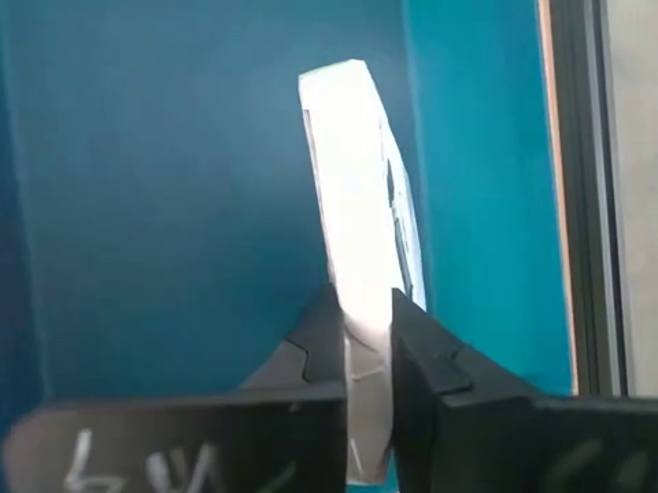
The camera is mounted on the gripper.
How much more distant from the viewpoint is the spot at pixel (291, 262) than the spot at pixel (82, 463)?
15.6 cm
Is the white card box at (351, 192) further back in the scene than the blue bin at (154, 178)? Answer yes or no.
no
Which one's nearer, the spot at pixel (425, 289) or the spot at pixel (283, 473)?
the spot at pixel (283, 473)
How big is the depth gap between the spot at pixel (592, 138) and the spot at pixel (50, 32)?
9.6 cm
Please verify whether the lens is less than 8 cm from the spot at pixel (162, 273). Answer yes or no.
no
